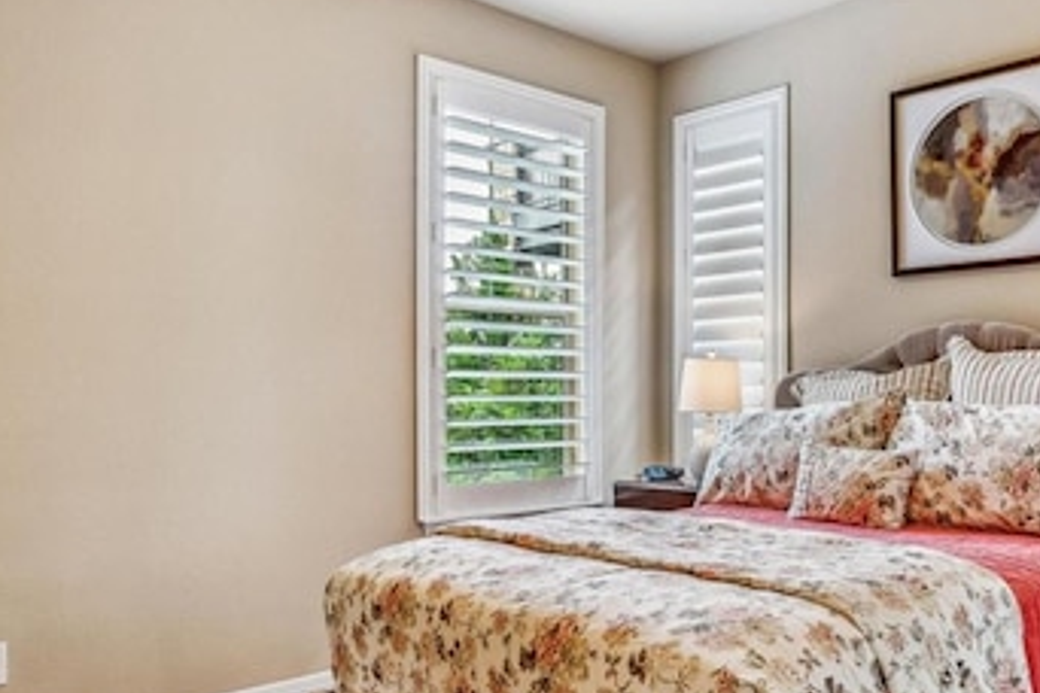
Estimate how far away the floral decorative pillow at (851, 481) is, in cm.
296.1
